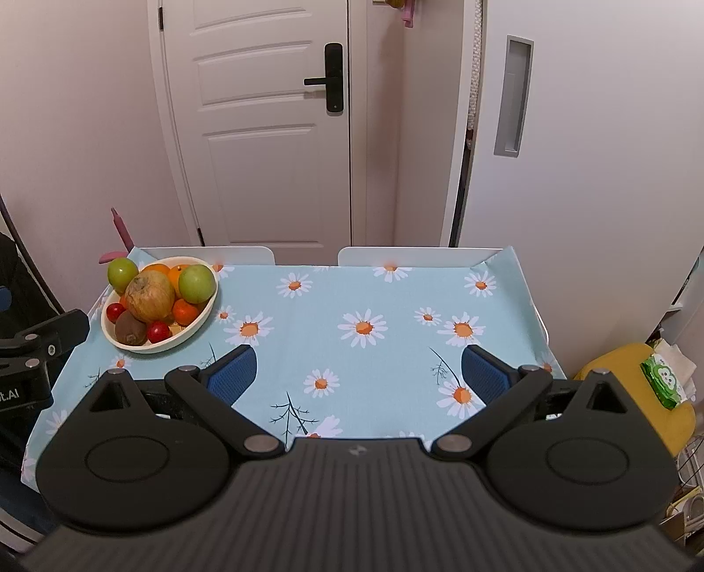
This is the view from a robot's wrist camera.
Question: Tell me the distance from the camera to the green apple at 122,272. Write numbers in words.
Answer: Forty centimetres

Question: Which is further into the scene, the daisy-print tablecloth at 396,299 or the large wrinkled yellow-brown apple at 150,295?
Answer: The daisy-print tablecloth

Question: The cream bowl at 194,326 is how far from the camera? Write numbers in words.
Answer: Thirty-eight centimetres

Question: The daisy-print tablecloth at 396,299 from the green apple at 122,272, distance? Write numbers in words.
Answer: Forty-two centimetres

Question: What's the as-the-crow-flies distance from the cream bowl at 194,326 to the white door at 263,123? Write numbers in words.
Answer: One hundred five centimetres

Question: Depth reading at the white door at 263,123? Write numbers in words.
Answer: One hundred eighteen centimetres

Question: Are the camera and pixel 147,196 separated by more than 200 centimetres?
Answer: Nope

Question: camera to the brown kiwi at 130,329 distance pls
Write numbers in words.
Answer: Thirty-six centimetres

